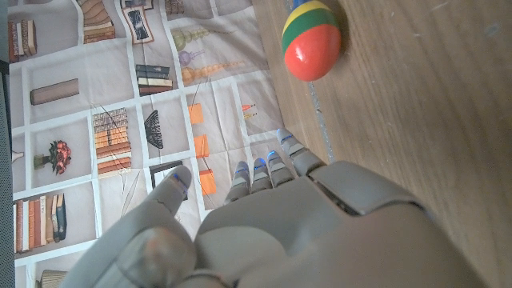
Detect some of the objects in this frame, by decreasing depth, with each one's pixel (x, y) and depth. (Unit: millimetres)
- bookshelf print fabric: [108, 98]; 549 mm
- striped maraca: [311, 42]; 159 mm

